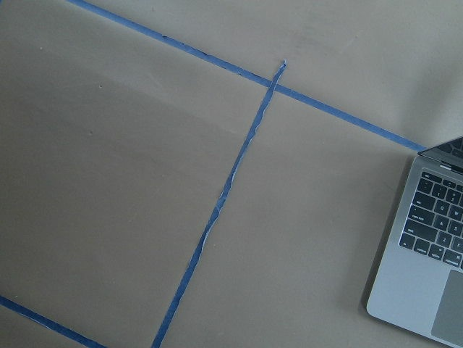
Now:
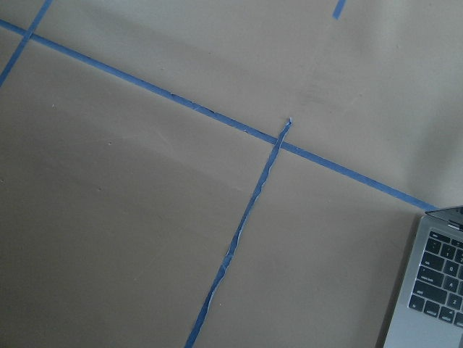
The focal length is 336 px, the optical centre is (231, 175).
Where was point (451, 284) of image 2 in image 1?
[441, 223]
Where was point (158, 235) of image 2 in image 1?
[151, 178]
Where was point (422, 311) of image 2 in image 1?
[412, 249]
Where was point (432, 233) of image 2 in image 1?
[424, 174]
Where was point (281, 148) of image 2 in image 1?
[275, 91]
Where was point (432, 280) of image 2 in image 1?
[423, 219]
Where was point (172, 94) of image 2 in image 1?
[164, 36]
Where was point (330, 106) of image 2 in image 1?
[325, 48]
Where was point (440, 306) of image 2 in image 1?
[430, 244]
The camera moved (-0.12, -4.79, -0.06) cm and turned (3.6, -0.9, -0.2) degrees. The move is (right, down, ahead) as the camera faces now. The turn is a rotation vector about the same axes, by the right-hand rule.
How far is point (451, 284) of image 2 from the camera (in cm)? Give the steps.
In image 1: (441, 223)
Lens distortion: small
Without the rotation = (441, 223) rotated by (-3.6, 0.9, 0.2) degrees = (451, 246)
Disparity in y = 246 - 284 = -38 px
Pixels from centre = 246 - 175 = 71 px
Depth = (focal length * move down - pixels from centre * move ahead) / disparity = (336 * (-4.79) - 71 * (-0.06)) / (-38) = (-1609.44 - (-4.26)) / (-38) = -1605.18 / (-38) = 42.2 cm
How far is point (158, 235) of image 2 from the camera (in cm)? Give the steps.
In image 1: (151, 178)
Lens distortion: small
Without the rotation = (151, 178) rotated by (-3.6, 0.9, 0.2) degrees = (156, 199)
Disparity in y = 199 - 235 = -36 px
Pixels from centre = 199 - 175 = 24 px
Depth = (focal length * move down - pixels from centre * move ahead) / disparity = (336 * (-4.79) - 24 * (-0.06)) / (-36) = (-1609.44 - (-1.44)) / (-36) = -1608 / (-36) = 44.7 cm
